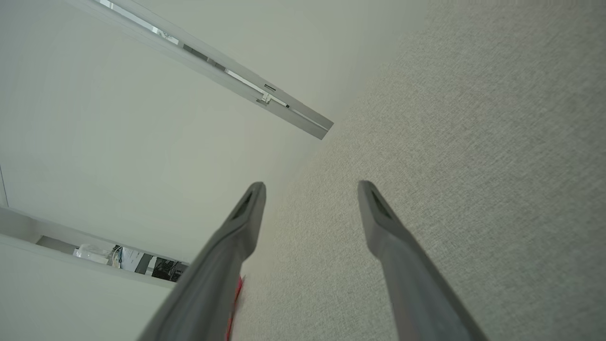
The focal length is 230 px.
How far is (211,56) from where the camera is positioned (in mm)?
652

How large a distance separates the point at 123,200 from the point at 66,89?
46.5 cm

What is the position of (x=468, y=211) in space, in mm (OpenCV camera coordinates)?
(118, 30, 164)

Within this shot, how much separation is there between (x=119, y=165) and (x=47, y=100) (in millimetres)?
288

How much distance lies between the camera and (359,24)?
616 mm

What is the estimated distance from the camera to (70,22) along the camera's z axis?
585 mm

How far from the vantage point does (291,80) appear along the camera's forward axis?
27.38 inches

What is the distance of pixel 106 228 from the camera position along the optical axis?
3.464ft

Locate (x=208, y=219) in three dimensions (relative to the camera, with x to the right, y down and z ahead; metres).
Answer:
(-0.420, 0.219, 1.032)

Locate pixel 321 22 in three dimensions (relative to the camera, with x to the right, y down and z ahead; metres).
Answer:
(0.048, -0.391, 0.610)

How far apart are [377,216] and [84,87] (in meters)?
0.963

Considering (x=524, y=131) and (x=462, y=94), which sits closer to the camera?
(x=524, y=131)

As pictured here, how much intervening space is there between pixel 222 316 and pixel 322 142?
1.381 ft

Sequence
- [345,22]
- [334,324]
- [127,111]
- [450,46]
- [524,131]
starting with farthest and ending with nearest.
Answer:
[127,111]
[345,22]
[450,46]
[334,324]
[524,131]

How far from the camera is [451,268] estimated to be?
0.160 metres

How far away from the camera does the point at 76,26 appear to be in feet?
1.945

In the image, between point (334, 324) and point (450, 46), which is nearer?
point (334, 324)

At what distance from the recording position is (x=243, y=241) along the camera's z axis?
83mm

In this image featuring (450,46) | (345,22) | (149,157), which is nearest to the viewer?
(450,46)

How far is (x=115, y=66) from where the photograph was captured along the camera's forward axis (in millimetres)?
657

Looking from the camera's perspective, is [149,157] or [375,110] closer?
[375,110]

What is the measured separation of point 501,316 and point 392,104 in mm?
236

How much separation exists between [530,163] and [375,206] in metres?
0.129
